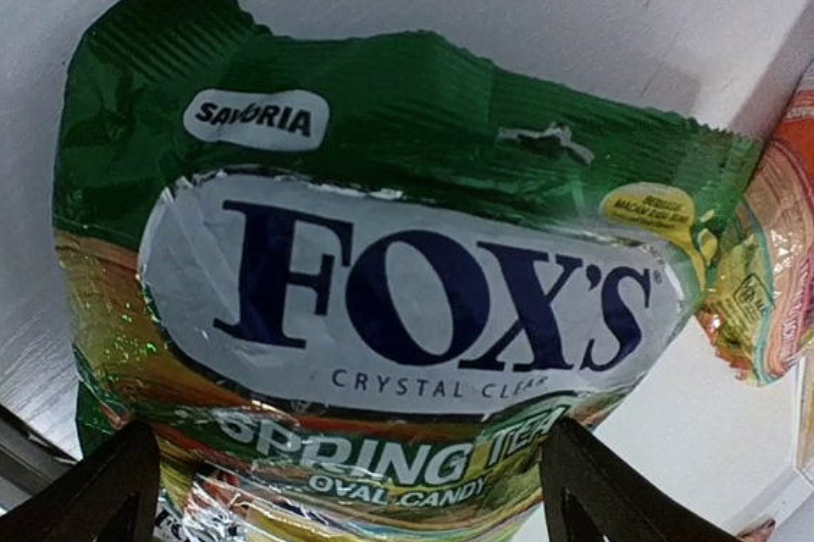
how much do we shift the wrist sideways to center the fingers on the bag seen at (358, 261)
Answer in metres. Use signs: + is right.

0.001

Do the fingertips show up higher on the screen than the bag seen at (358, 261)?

no

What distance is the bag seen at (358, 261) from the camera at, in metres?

0.066

